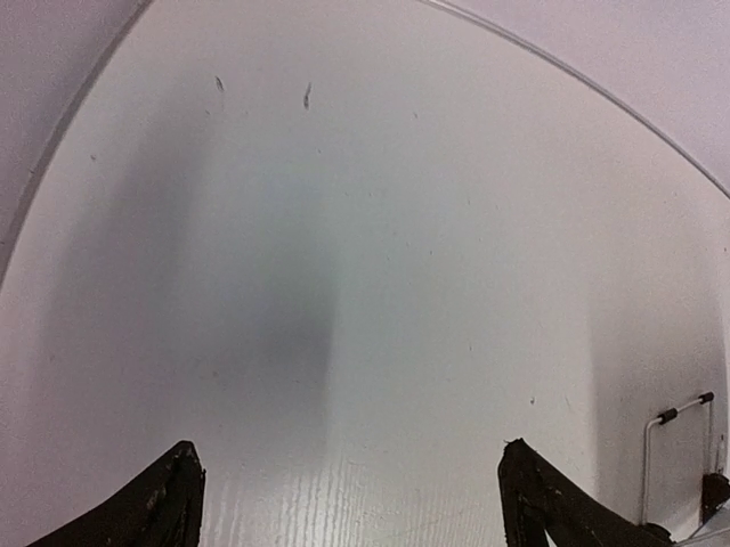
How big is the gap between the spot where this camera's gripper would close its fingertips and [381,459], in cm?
11.7

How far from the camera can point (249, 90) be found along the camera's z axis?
0.244 meters

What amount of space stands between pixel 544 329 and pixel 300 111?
0.230m

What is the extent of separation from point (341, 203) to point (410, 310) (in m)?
0.077

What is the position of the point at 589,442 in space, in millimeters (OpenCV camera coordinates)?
(178, 134, 239)

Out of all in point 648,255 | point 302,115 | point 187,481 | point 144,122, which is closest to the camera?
point 187,481

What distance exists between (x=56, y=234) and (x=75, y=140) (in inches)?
2.57

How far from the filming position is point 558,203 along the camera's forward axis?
0.981 ft

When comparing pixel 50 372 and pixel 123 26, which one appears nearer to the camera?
pixel 50 372

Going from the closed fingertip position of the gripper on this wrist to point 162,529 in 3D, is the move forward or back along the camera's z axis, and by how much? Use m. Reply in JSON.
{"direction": "back", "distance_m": 0.023}

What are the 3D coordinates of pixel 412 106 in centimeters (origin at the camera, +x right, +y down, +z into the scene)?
(4.4, -12.4, 28.1)

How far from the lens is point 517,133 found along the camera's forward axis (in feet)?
1.017

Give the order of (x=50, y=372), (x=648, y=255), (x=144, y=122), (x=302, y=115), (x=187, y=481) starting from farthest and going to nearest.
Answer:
(x=648, y=255) > (x=302, y=115) > (x=144, y=122) > (x=50, y=372) > (x=187, y=481)

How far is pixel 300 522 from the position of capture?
0.565 ft

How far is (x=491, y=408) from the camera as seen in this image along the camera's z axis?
224 mm

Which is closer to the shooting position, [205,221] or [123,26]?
[205,221]

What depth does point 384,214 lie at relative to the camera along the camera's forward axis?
243 mm

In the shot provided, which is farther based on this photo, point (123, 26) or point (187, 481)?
point (123, 26)

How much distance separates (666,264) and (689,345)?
0.096m

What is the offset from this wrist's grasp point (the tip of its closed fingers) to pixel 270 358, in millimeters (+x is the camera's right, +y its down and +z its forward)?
(-44, -4, 102)

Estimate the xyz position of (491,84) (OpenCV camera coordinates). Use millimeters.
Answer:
(128, -171, 323)

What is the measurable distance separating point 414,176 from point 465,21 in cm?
23.9

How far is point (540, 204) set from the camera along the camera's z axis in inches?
11.44

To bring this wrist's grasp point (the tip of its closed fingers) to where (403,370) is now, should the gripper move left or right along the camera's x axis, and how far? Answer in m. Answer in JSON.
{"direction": "right", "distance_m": 0.027}

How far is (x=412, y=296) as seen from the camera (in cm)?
23.1

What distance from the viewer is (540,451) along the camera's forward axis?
0.738ft

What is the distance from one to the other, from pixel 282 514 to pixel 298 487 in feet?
0.058
